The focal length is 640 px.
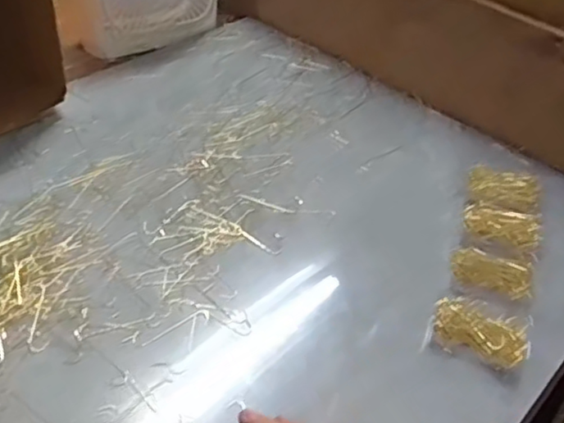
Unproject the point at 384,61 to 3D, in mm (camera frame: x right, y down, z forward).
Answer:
(138, -202, 876)

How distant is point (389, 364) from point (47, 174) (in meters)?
0.376

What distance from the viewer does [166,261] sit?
56.0 centimetres

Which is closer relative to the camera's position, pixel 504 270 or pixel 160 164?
pixel 504 270

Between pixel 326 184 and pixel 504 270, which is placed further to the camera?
pixel 326 184

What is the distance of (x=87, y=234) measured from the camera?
57.1 centimetres

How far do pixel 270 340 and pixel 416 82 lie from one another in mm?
478

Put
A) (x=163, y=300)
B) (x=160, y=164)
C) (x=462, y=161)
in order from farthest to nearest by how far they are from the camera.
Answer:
(x=462, y=161) → (x=160, y=164) → (x=163, y=300)

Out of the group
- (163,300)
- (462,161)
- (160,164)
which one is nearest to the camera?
(163,300)

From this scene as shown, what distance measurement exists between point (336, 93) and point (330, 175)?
0.564ft

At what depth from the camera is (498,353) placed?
0.508 meters

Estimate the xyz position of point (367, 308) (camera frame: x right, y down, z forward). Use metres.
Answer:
(0.074, 0.085, 0.553)

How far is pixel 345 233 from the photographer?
2.035ft

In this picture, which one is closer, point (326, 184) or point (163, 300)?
point (163, 300)

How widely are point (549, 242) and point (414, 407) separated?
0.815 ft

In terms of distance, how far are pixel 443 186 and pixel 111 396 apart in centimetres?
42.6

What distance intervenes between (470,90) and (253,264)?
0.390 meters

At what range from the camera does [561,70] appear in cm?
66.3

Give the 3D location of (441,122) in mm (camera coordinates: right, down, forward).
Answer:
(197, -110, 799)

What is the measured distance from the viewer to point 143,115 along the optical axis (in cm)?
73.0

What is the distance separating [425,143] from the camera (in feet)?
2.501

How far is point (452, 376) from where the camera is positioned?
1.652 feet

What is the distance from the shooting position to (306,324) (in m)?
0.528
